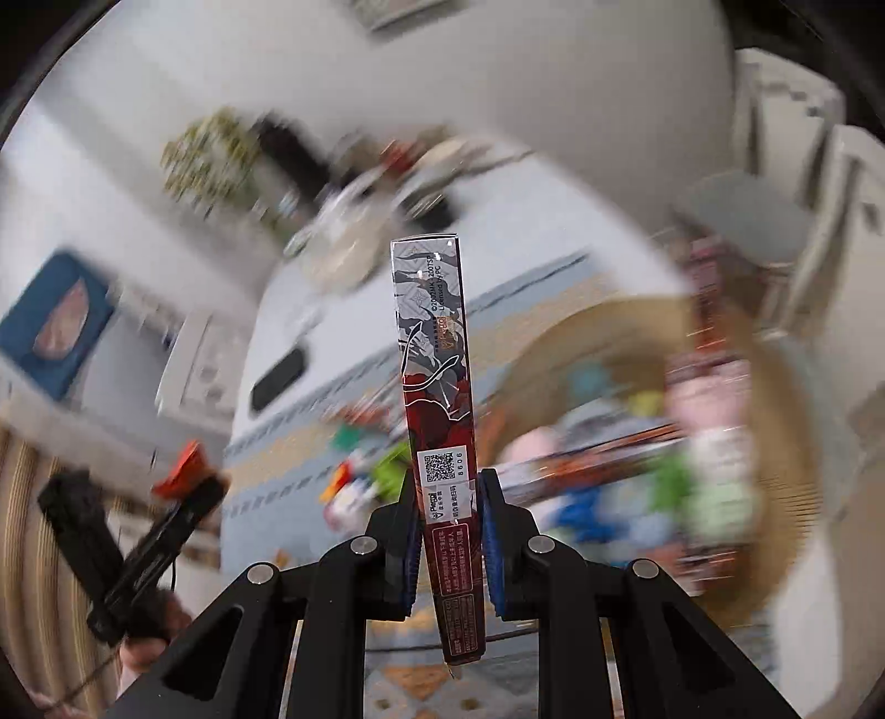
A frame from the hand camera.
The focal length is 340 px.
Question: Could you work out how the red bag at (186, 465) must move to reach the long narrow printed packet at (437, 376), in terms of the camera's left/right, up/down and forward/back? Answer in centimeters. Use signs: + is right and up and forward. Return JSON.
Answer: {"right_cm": 17.3, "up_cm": 5.4, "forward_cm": -8.5}

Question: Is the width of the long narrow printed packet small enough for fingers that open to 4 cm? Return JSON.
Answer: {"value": true}

